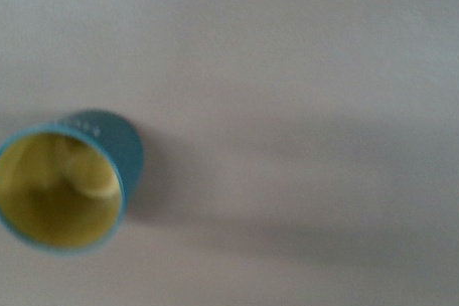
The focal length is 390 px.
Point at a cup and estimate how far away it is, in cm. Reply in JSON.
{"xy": [59, 181], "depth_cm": 32.4}
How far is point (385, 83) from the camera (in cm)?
30.0
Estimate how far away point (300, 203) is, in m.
0.33
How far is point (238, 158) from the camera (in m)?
0.32
